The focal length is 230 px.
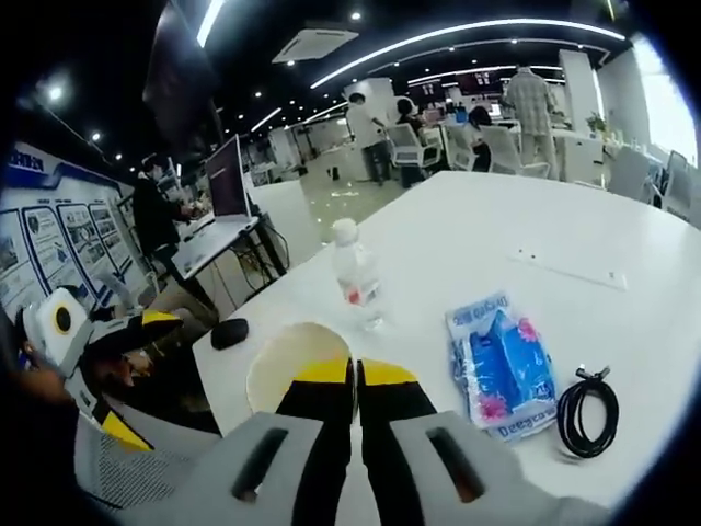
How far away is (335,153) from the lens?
4950 millimetres

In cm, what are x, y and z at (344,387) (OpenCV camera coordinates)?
(-0.4, 4.9, 7.9)

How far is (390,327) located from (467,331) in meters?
0.121

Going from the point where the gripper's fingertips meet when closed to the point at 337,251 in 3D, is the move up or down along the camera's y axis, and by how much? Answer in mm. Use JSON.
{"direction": "up", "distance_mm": 65}

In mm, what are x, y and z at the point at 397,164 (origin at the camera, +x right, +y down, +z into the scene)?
(565, -1269, 2928)

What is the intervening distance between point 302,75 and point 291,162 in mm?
2355

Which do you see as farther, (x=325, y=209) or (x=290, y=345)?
(x=325, y=209)

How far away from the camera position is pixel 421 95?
9.014 feet

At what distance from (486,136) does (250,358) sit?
7.434ft

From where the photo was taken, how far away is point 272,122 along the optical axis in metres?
4.958

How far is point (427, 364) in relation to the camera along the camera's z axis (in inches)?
10.83

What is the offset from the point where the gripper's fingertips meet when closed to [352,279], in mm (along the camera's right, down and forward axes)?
(-15, -27, 174)

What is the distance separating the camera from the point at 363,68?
165.16 inches

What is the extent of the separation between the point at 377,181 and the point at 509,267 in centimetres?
357.6

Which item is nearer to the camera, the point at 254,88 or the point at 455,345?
the point at 455,345

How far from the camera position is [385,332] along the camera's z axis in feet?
1.131

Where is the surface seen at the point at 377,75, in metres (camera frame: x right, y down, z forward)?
(0.563, -4.703, 4.549)

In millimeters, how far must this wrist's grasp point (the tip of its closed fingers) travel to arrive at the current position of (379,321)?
235

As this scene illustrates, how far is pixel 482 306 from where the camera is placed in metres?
0.294

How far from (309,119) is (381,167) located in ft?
10.333

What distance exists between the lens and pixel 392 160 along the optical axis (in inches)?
116.19

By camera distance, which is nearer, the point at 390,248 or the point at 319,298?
the point at 319,298

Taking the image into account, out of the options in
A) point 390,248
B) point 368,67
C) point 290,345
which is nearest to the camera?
point 290,345

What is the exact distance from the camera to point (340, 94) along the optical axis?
4.903 m

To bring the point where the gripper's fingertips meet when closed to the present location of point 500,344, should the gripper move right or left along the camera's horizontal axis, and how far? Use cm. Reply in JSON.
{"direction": "right", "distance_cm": 15.5}

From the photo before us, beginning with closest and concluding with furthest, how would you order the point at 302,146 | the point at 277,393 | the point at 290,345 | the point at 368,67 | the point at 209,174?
the point at 277,393, the point at 290,345, the point at 209,174, the point at 368,67, the point at 302,146

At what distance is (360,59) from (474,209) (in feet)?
15.995
